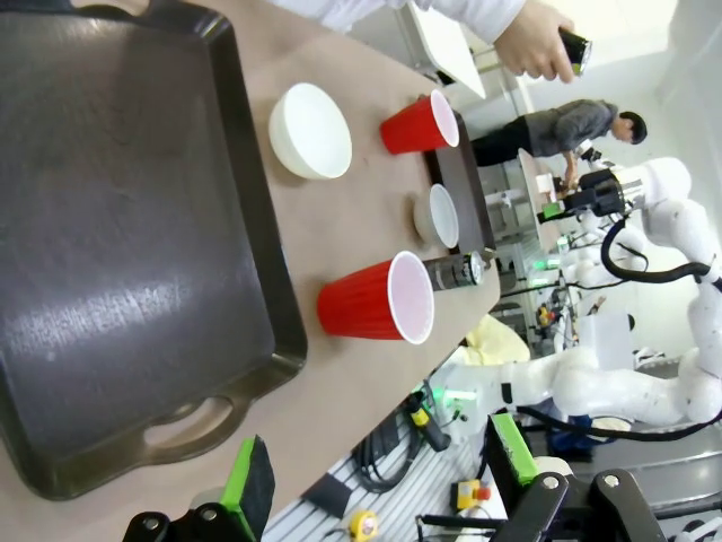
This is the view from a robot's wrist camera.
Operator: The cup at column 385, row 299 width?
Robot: 0.077 meters
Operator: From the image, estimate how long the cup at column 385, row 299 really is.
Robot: 0.125 meters
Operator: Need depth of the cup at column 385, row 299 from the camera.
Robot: 0.387 meters
